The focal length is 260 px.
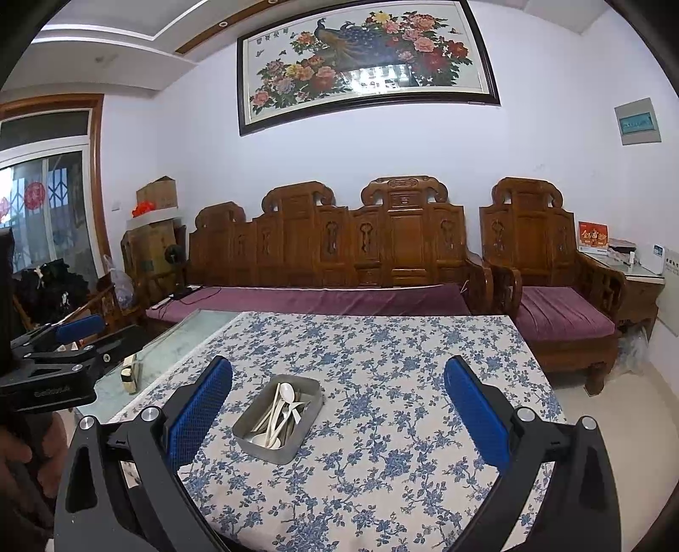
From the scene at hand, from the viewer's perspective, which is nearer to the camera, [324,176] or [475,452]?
[475,452]

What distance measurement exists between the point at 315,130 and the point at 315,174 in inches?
12.40

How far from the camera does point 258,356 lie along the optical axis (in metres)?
0.767

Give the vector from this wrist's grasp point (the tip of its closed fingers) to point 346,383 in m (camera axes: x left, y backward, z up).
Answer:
(-0.020, -0.485, -0.202)

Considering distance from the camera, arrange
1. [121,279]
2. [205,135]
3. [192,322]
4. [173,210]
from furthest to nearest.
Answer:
[173,210] > [205,135] > [121,279] > [192,322]

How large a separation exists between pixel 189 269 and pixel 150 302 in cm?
50.6

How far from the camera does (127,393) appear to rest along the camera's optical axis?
558 mm

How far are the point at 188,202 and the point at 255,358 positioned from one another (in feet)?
6.224

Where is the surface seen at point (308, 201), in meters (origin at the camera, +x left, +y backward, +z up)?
(0.193, -1.638, 0.555)

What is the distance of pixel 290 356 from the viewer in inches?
29.51

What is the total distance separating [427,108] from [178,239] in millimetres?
2236

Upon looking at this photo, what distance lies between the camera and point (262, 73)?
141.5 centimetres

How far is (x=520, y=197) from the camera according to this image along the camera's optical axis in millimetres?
1232

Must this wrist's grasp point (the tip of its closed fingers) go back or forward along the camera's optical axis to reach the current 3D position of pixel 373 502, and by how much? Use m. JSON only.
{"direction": "forward", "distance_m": 0.180}

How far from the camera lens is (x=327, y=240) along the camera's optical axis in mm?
1639

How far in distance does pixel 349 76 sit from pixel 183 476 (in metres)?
2.027

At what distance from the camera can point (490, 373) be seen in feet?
1.829

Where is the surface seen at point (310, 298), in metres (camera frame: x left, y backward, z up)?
(0.154, -1.485, -0.066)

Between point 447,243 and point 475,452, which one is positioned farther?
point 447,243

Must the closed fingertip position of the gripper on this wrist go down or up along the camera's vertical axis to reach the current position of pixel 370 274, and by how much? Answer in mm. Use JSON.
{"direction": "up", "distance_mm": 109}

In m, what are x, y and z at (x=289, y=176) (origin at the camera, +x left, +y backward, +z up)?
(0.333, -1.658, 0.753)

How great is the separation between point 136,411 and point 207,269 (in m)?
1.628

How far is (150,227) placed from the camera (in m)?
1.686

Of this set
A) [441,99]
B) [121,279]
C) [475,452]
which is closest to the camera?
[475,452]

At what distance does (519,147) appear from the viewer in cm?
115.7

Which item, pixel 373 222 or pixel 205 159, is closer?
pixel 373 222

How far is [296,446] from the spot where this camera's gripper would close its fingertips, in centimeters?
40.0
